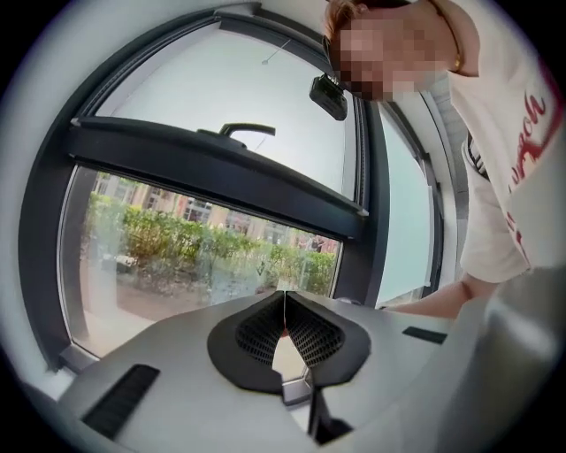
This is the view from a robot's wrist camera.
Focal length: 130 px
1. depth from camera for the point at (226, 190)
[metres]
0.227
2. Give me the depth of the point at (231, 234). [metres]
0.307
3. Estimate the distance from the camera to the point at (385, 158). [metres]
0.386
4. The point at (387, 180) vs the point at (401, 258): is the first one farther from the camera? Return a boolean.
false
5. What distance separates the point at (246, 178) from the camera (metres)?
0.241
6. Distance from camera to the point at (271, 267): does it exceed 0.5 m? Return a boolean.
false
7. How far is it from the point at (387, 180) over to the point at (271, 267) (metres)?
0.469
